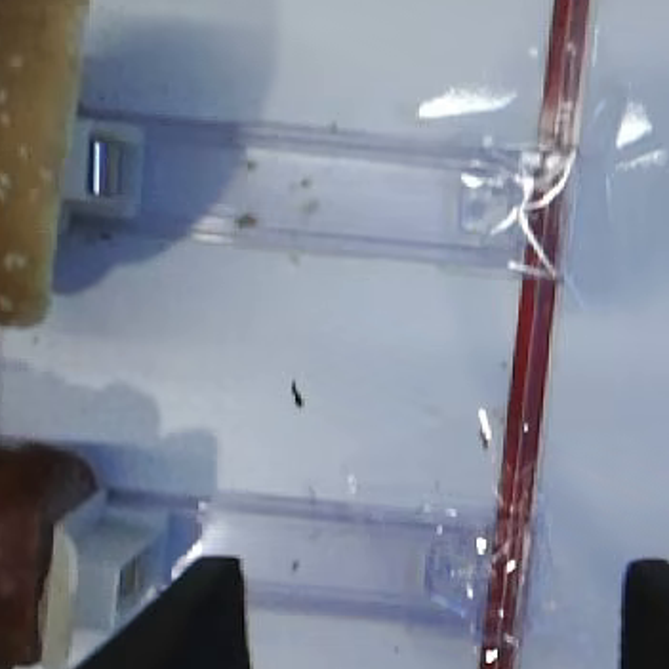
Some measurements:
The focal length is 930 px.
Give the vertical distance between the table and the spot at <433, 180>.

0.0 cm.

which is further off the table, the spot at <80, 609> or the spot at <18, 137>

The spot at <18, 137>.

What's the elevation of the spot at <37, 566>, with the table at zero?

5.4 cm.

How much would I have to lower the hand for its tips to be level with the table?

16.0 cm.

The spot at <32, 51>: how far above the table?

8.3 cm.

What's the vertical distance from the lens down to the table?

27.4 cm.

